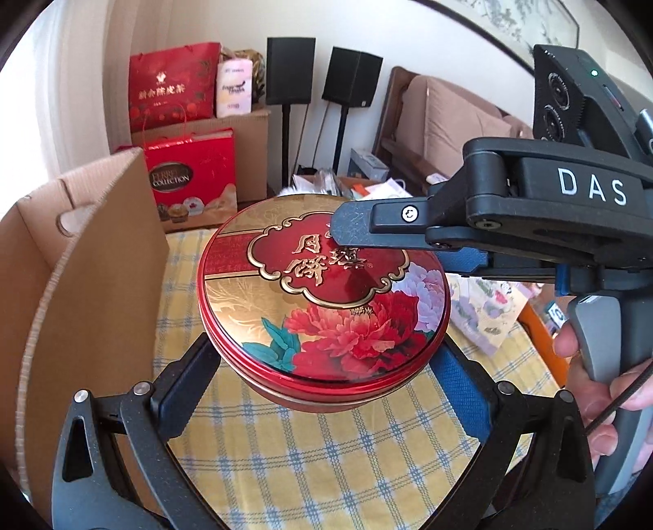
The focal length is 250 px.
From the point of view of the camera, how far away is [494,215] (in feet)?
0.15

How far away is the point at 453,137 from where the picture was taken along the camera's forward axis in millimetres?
782

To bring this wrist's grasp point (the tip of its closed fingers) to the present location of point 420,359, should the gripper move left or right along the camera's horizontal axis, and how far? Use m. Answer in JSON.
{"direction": "right", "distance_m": 0.034}

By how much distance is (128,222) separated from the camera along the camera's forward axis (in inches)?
6.56

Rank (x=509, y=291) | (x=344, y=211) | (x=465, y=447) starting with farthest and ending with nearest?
(x=509, y=291) → (x=465, y=447) → (x=344, y=211)

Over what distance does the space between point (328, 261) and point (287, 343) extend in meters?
0.04

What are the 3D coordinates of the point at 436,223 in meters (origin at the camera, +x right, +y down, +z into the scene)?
(0.035, -0.012, 0.072)

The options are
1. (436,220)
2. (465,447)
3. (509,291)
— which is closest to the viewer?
(436,220)

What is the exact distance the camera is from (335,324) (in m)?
0.08

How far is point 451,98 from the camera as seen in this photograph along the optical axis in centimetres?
74.6

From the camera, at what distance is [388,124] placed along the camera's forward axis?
954 millimetres

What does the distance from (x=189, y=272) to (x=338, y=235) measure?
23.7 centimetres

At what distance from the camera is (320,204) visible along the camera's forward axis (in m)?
0.12

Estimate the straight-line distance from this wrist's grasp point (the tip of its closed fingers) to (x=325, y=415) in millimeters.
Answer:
105

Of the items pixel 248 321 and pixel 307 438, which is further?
pixel 307 438

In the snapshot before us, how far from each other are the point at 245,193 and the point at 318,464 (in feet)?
2.26

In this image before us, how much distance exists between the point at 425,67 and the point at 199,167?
3.477ft

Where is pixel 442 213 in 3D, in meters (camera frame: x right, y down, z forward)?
(0.034, -0.014, 0.066)

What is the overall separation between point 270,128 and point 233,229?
2.979ft

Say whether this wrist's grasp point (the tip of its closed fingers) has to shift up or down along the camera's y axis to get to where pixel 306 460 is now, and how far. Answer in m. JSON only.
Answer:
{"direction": "down", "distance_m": 0.118}

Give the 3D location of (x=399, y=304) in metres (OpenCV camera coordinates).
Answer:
(0.028, 0.016, 0.090)

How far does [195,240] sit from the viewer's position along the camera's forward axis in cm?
31.0

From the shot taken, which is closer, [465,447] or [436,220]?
[436,220]

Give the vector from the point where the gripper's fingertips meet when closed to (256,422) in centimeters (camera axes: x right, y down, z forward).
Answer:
(-5.5, 9.4, 3.8)

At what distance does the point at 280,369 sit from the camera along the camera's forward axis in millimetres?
72

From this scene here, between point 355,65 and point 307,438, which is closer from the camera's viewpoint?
point 307,438

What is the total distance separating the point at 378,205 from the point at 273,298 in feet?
0.16
